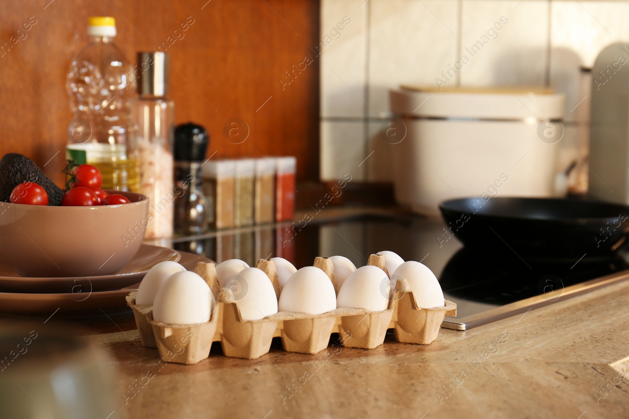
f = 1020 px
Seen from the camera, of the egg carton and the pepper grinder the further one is the pepper grinder.
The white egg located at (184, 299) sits 2.5 ft from the camera.
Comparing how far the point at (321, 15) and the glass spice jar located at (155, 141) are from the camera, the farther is the point at (321, 15).
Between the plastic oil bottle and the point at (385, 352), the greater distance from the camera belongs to the plastic oil bottle.
